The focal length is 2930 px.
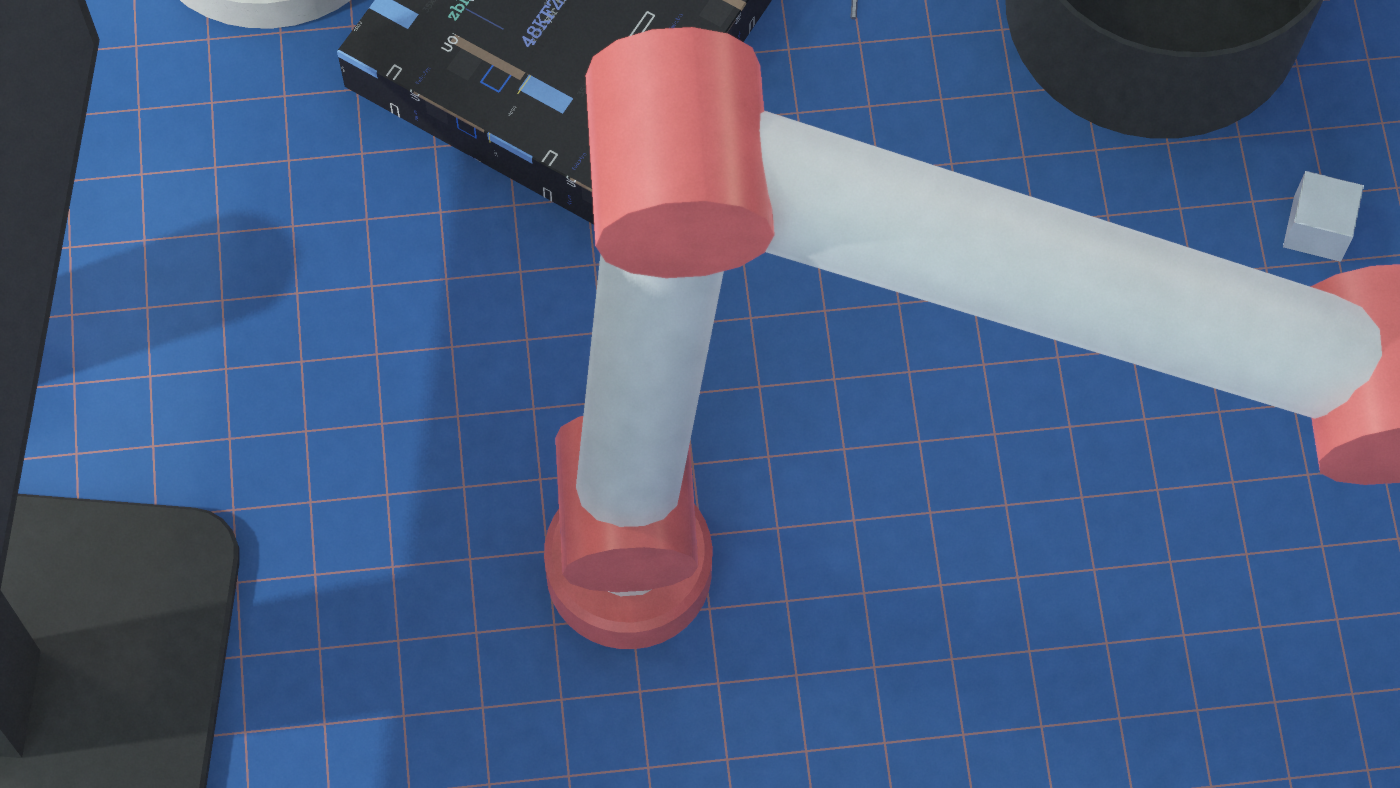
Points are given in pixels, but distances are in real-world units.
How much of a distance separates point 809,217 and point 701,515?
1.404 ft

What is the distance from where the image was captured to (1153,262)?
1112 mm

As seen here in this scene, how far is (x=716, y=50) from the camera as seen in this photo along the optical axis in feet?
3.44

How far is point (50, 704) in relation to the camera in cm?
144.8

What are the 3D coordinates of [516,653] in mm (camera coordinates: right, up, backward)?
(-92, -130, -1471)

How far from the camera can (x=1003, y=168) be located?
157.8cm

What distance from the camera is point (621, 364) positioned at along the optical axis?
1.19 metres

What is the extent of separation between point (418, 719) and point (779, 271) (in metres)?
0.31

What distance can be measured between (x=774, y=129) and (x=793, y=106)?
0.54 m

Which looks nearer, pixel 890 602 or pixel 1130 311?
pixel 1130 311

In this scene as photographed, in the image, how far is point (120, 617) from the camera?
1.47m

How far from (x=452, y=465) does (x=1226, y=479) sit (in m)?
0.40

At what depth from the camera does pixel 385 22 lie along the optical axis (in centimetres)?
156.1

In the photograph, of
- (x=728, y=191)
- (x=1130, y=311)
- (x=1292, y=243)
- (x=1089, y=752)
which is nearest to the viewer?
(x=728, y=191)

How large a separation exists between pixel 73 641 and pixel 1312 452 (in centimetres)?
63.8

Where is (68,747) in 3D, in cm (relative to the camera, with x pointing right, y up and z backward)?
(-31.0, -17.4, -144.0)

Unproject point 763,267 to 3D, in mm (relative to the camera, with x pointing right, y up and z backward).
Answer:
(34, 67, -1554)

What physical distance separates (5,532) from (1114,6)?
0.67m

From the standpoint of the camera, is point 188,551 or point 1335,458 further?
point 188,551

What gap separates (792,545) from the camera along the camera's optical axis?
1494 millimetres

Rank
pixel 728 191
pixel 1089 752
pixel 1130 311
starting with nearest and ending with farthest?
pixel 728 191, pixel 1130 311, pixel 1089 752

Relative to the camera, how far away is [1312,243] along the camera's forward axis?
1.55 metres
